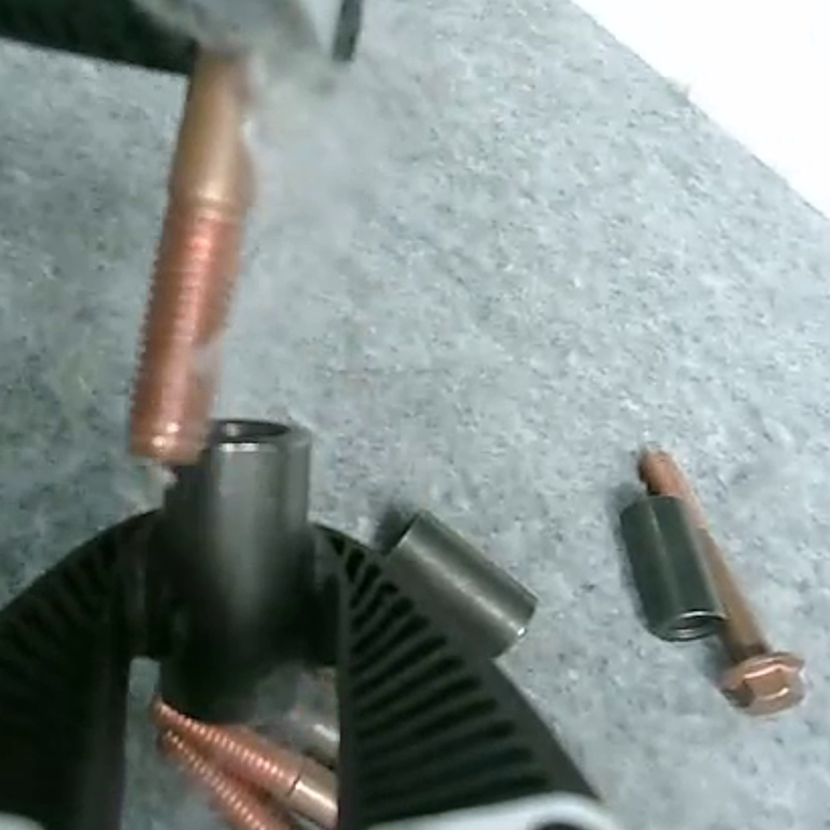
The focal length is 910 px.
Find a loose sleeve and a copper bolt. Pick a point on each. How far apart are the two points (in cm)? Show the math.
Loose sleeve: at (462, 584), depth ≈ 20.1 cm
Copper bolt: at (195, 266), depth ≈ 9.6 cm
Difference across the image ≈ 7.6 cm
Depth difference = 20.1 - 9.6 = 10.5 cm
Total distance = √(difference across the image² + depth difference²) = √(7.6² + 10.5²) = 13.0 cm
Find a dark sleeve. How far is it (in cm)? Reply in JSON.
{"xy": [241, 499], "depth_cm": 11.2}
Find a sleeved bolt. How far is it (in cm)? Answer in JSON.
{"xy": [697, 571], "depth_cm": 22.3}
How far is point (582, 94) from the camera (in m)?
0.397
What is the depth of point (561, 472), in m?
0.251
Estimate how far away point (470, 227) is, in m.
0.308
